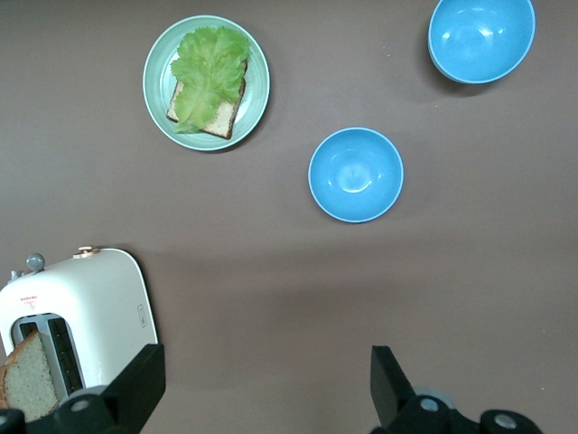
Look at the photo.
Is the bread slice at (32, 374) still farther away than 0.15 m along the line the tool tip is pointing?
yes

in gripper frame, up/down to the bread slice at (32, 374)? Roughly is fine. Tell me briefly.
Should be 0.16 m down.

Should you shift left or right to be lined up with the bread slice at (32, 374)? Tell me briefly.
That's left.

